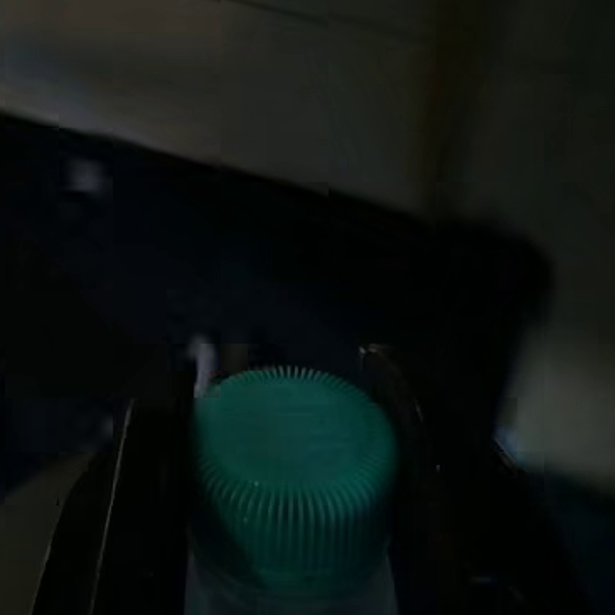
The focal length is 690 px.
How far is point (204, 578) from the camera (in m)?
0.089
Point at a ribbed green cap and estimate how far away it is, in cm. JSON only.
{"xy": [294, 447], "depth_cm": 8.6}
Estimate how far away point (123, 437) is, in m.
0.086
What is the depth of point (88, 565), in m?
0.070
